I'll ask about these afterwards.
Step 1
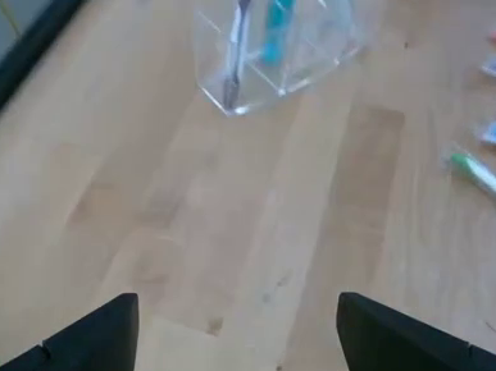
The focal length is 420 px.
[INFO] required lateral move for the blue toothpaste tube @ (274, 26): right
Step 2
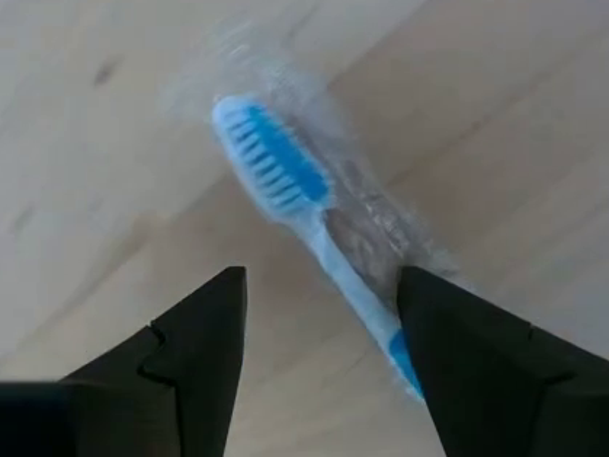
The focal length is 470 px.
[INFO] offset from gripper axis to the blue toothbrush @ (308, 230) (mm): 3 left, 12 up
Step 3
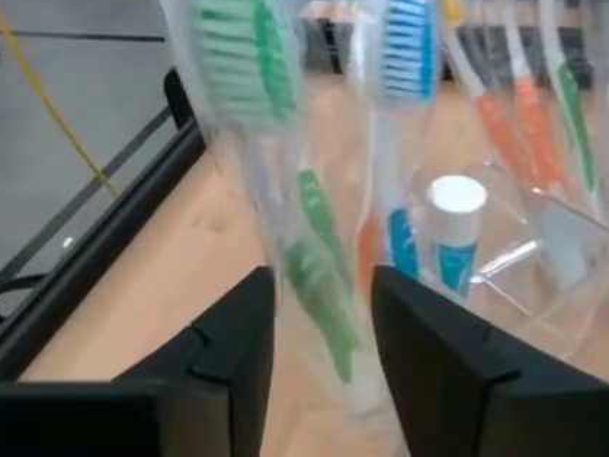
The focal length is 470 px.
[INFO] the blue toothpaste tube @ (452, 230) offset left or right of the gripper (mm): 57 right
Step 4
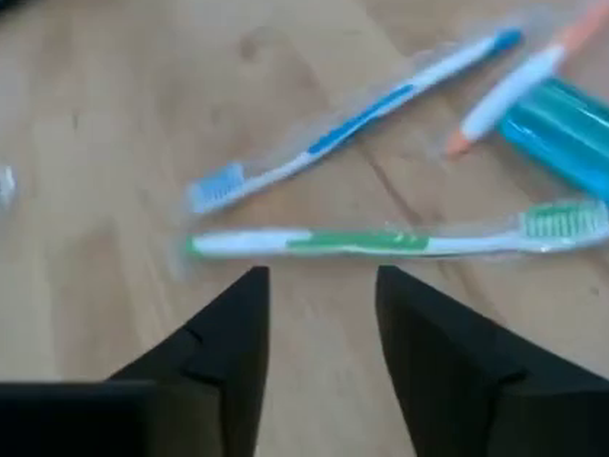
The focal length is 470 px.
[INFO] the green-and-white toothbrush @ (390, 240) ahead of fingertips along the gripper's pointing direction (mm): 86
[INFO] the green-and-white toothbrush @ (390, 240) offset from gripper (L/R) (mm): 38 right
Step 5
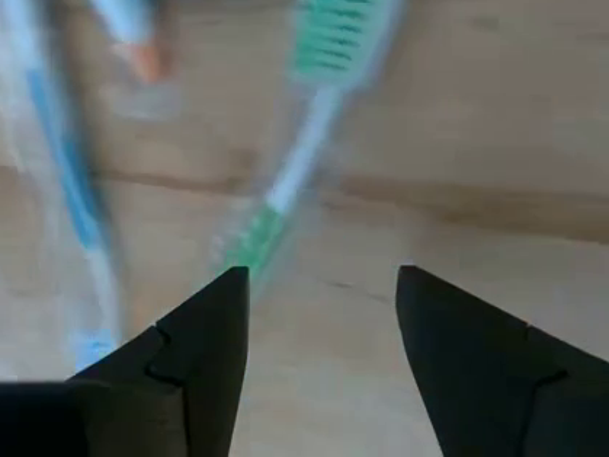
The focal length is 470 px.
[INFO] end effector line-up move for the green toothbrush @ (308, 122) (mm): 2 left, 34 up
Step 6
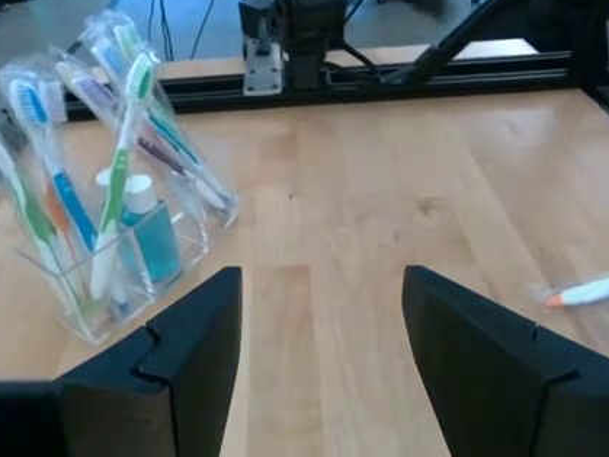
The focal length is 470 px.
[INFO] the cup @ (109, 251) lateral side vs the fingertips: left
